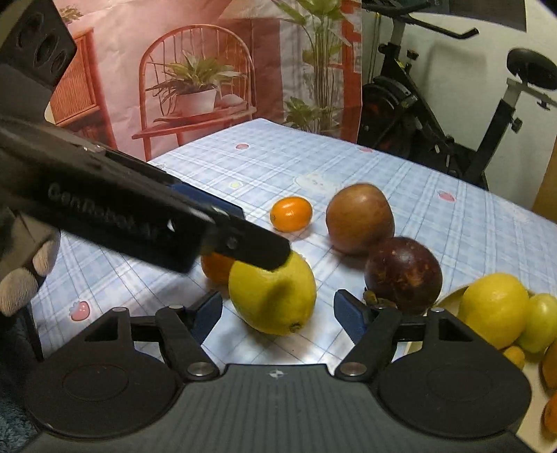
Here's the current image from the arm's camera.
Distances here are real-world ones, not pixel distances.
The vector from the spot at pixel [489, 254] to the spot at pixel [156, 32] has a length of 0.986 meters.
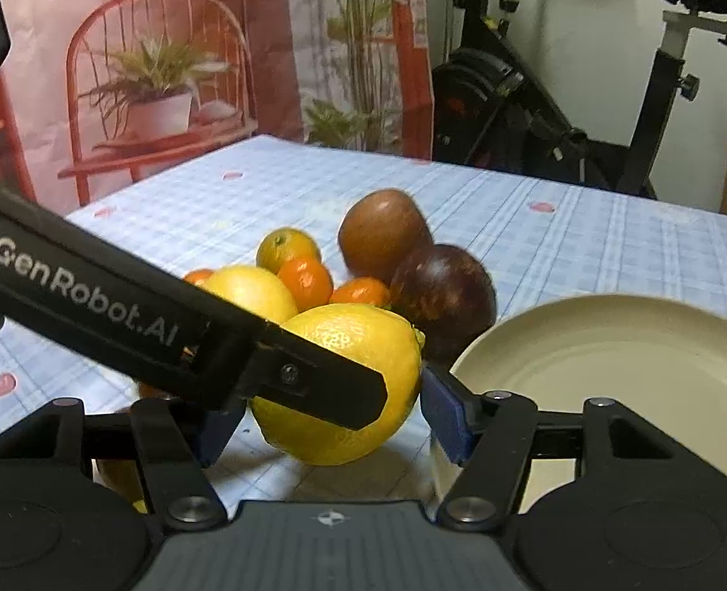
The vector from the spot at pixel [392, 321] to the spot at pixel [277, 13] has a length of 1.020 meters.
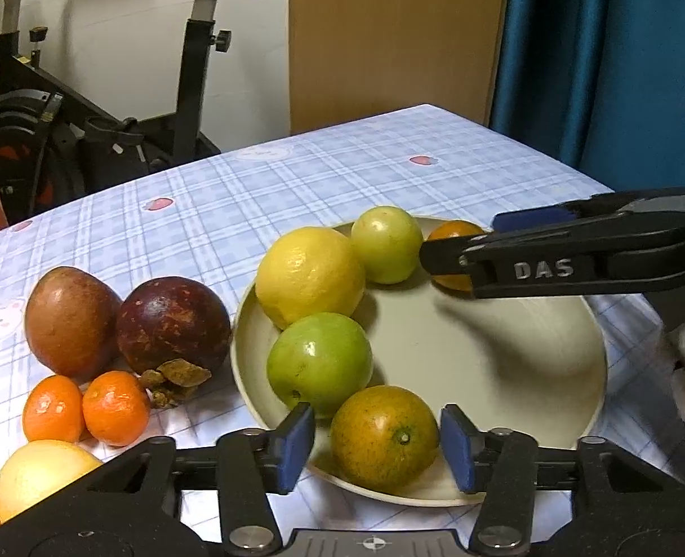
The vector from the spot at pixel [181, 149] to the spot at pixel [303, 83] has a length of 0.510 meters.
